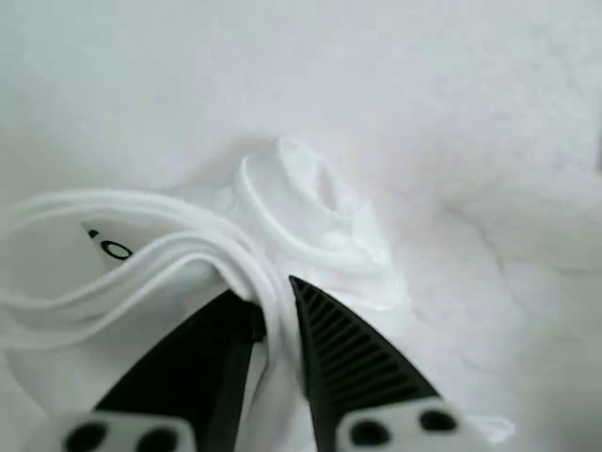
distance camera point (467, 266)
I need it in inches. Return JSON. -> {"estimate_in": 7.6}
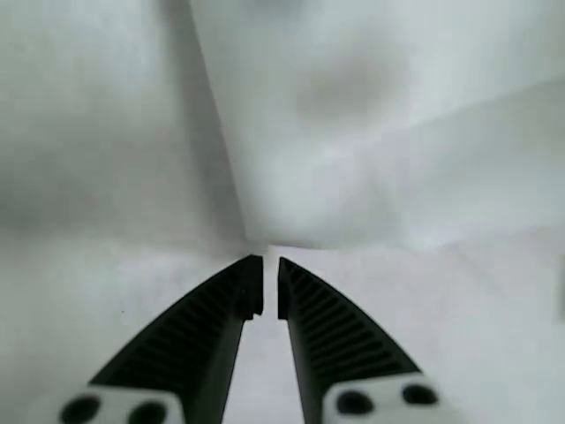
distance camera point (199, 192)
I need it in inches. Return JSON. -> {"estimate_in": 4.7}
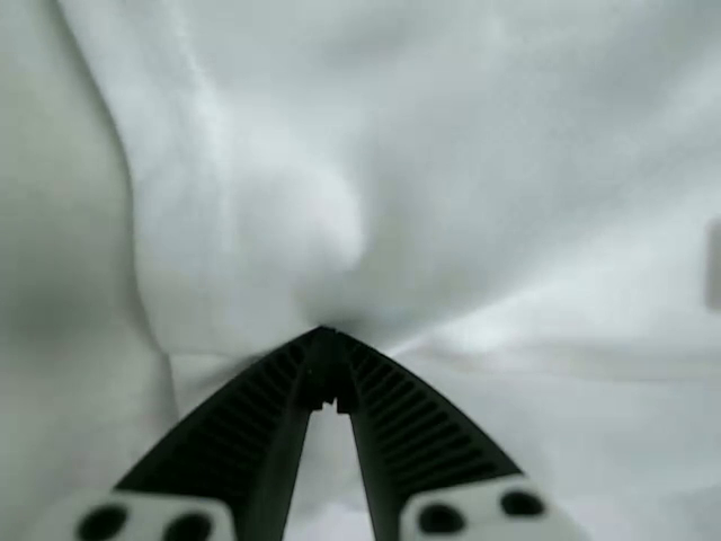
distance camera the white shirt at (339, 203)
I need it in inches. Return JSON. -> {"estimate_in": 5.1}
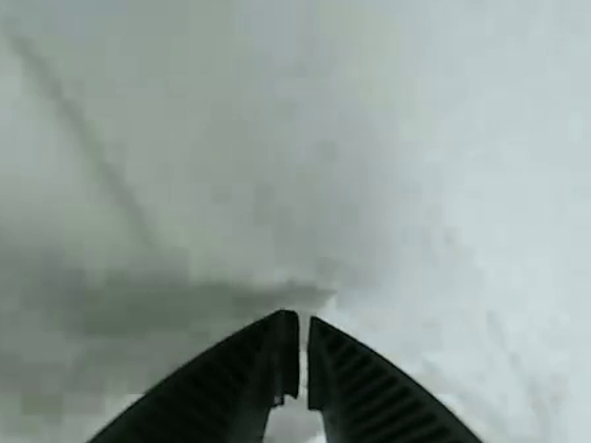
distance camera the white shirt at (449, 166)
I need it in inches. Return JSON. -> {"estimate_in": 5.7}
